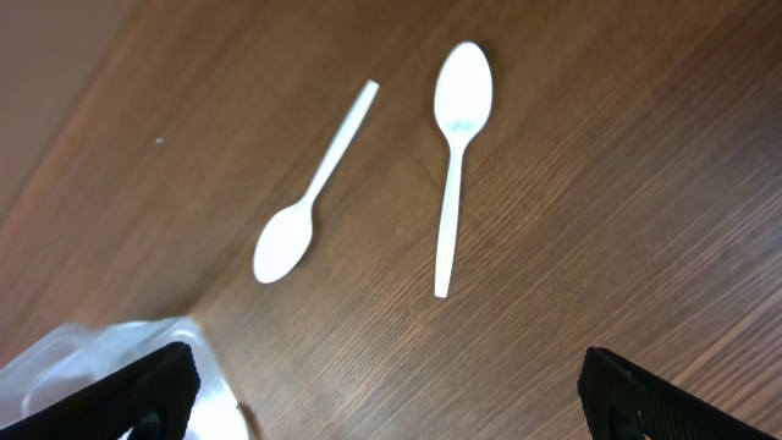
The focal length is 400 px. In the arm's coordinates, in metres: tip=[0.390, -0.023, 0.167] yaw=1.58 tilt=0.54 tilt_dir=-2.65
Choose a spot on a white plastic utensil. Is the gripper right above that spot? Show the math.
White plastic utensil: at (286, 236)
Going straight down, the gripper lands at: (460, 283)
Error right in the image ≈ -0.130 m
Error up in the image ≈ 0.031 m
Image right, in the arm's axes = (cos(yaw), sin(yaw)) = (cos(1.58), sin(1.58)) = (-0.009, 1.000)
Image up, in the arm's axes = (-sin(yaw), cos(yaw)) = (-1.000, -0.009)
Move = error right * image right + error up * image up = -0.130 * (-0.009, 1.000) + 0.031 * (-1.000, -0.009) = (-0.030, -0.130) m
Goal = tip + move = (0.390, -0.023) + (-0.030, -0.130) = (0.360, -0.153) m
Distance to move = sqrt((-0.030)^2 + (-0.130)^2) = 0.133 m
Lined up (within 0.02 m)? 0.133 >= 0.02, so no
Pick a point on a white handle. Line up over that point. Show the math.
White handle: at (340, 142)
Going straight down, the gripper lands at: (460, 283)
Error right in the image ≈ -0.089 m
Error up in the image ≈ 0.103 m
Image right, in the arm's axes = (cos(yaw), sin(yaw)) = (cos(1.58), sin(1.58)) = (-0.009, 1.000)
Image up, in the arm's axes = (-sin(yaw), cos(yaw)) = (-1.000, -0.009)
Move = error right * image right + error up * image up = -0.089 * (-0.009, 1.000) + 0.103 * (-1.000, -0.009) = (-0.102, -0.090) m
Goal = tip + move = (0.390, -0.023) + (-0.102, -0.090) = (0.288, -0.113) m
Distance to move = sqrt((-0.102)^2 + (-0.090)^2) = 0.136 m
Lined up already (within 0.02 m)? 0.136 >= 0.02, so no
